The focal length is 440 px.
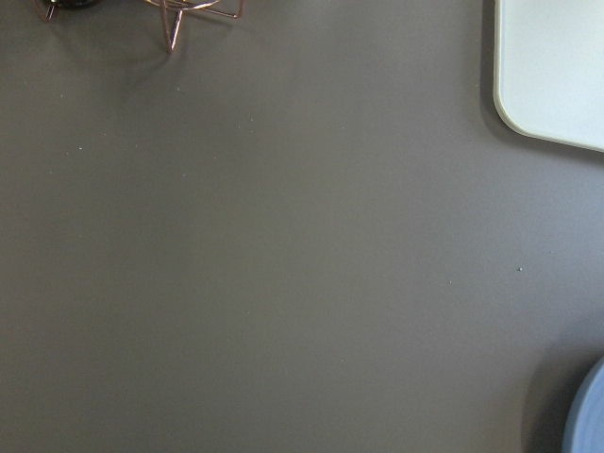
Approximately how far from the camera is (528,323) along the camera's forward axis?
35.9 centimetres

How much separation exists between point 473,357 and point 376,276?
0.330 feet

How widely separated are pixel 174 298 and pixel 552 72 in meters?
0.388

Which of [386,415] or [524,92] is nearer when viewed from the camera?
[386,415]

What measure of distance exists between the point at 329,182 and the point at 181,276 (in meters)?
0.132

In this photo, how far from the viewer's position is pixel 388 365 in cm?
32.8

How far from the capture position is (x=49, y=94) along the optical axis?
30.8 cm

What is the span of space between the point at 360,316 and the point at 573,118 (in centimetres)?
27.3

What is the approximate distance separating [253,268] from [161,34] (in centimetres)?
19.1

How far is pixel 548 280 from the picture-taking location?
37.0 centimetres

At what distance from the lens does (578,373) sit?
0.362 metres

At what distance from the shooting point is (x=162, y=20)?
0.335 m

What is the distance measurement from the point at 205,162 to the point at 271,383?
166 mm

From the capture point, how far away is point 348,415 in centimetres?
31.6

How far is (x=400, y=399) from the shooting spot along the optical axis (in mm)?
326

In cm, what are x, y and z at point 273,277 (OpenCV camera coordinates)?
(-2.1, 3.6, 32.1)

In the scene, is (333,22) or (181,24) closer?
(181,24)

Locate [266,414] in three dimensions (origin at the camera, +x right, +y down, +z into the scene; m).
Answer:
(-0.025, 0.129, 0.304)

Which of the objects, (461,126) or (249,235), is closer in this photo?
(249,235)

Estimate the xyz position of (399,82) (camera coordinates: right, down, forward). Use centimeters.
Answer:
(8.2, -12.4, 37.1)

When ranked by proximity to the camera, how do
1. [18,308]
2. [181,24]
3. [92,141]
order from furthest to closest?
[181,24] > [92,141] > [18,308]

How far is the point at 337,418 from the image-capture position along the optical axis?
0.314 metres

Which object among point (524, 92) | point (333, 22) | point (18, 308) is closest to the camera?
point (18, 308)
